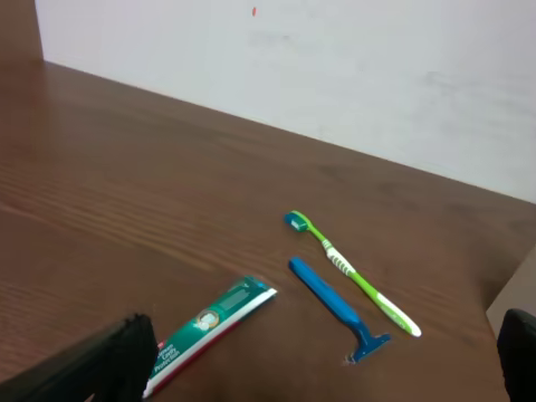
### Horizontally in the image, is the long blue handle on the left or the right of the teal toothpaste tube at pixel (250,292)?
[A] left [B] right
[B] right

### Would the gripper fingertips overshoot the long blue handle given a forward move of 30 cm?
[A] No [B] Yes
[B] Yes

